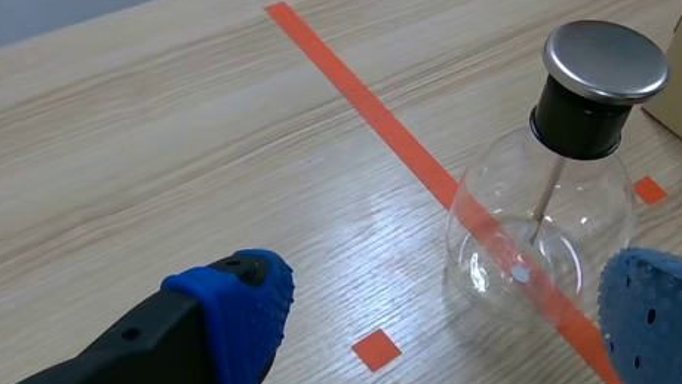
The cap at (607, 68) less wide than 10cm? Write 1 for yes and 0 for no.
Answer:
1
